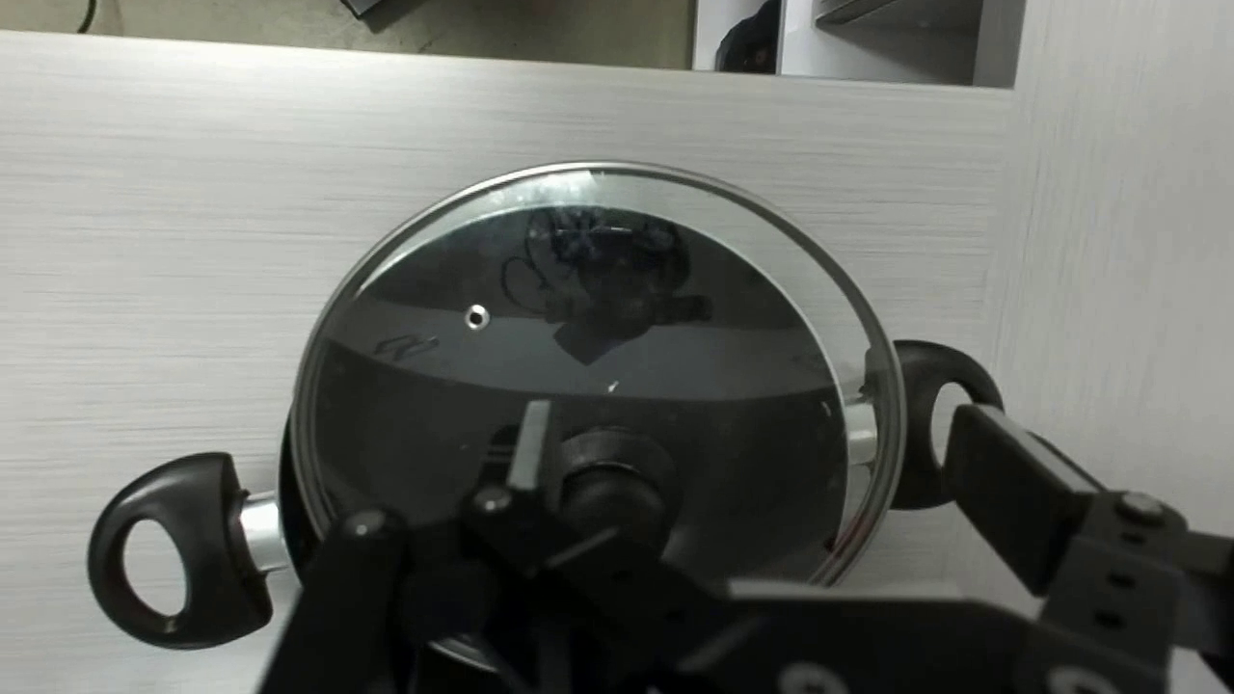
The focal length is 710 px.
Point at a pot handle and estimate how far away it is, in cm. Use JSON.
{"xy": [186, 494], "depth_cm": 28.4}
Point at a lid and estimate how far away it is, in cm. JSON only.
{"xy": [602, 287], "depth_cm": 27.0}
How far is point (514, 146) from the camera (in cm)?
36.0
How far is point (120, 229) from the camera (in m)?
0.345
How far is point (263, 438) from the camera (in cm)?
37.8
